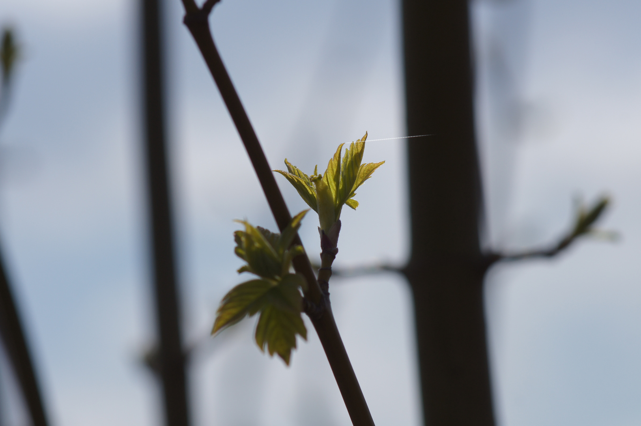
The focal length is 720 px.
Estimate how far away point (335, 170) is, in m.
0.224
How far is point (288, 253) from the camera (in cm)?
19.3
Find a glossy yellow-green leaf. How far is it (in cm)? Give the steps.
Location: (350, 169)
Endpoints: (339, 209), (365, 132)
Size in the image = √((365 − 339)² + (209 − 132)²) = 81 px
Actual size ≈ 2.5 cm
Depth = focal length × actual size ÷ size in the image = 720 × 2.5 ÷ 81 = 22.2 cm
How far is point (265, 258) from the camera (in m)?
0.199
